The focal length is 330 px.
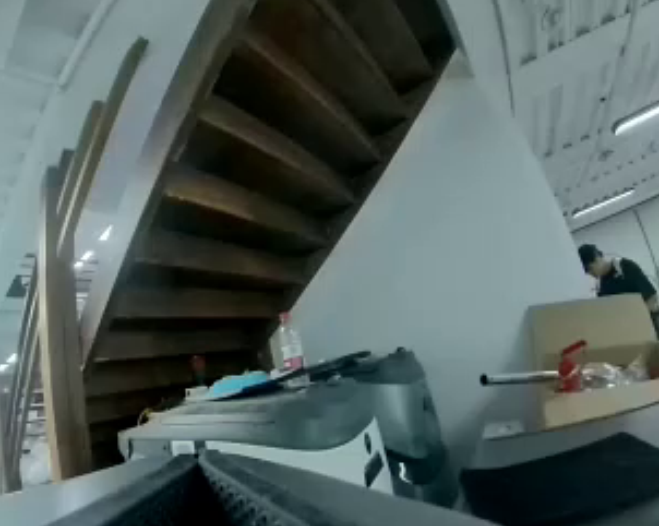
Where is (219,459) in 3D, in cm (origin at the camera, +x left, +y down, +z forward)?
(3.1, 6.2, 8.9)

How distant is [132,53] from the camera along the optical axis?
0.966 meters

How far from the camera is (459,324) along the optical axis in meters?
1.742

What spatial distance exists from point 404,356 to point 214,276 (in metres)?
0.931

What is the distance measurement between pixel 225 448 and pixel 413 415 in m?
0.880

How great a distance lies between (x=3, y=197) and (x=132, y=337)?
4.586 ft

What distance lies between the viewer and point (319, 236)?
1.908 metres

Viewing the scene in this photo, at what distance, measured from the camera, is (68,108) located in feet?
3.428

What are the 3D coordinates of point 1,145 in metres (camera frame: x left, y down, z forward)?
(1.651, -0.703, 1.130)

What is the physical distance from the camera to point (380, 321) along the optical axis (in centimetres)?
187.8

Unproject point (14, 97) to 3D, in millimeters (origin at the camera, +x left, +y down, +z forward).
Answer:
(1359, -844, 983)

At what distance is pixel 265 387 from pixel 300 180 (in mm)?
981

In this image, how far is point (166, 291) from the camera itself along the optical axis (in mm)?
1345

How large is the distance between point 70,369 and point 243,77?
1353mm

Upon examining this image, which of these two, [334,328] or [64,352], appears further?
[334,328]

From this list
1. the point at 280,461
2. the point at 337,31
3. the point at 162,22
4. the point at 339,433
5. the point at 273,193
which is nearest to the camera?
the point at 280,461

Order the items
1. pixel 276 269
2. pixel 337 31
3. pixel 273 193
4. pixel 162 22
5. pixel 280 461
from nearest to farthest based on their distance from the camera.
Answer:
pixel 280 461 → pixel 162 22 → pixel 337 31 → pixel 273 193 → pixel 276 269

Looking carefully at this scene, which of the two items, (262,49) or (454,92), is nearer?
(262,49)

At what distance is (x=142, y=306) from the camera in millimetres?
1208

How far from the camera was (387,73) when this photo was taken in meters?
1.690

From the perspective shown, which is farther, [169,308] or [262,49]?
[169,308]

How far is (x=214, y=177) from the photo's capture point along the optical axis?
1.237 meters

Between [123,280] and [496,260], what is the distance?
1.716 metres
